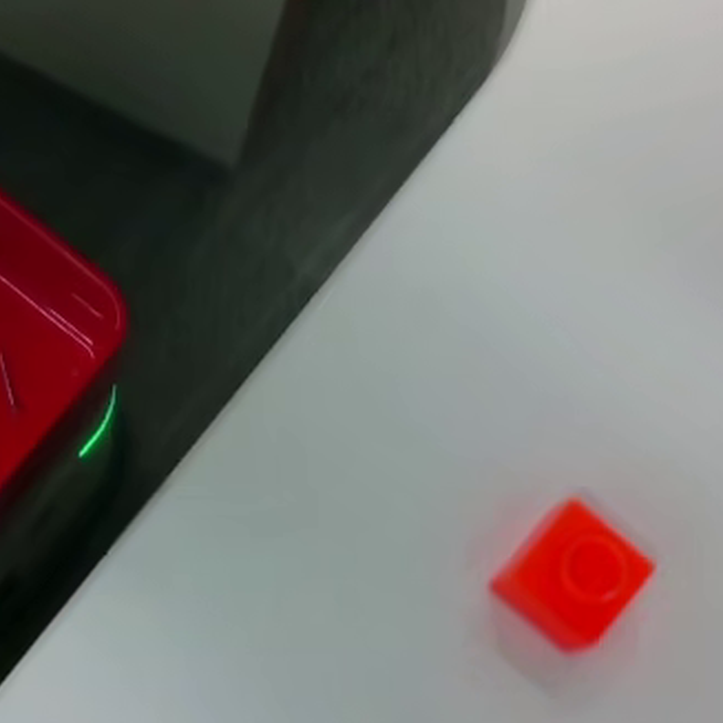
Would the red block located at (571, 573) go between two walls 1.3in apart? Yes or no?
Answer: Yes.
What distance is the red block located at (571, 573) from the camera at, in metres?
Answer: 0.188m.
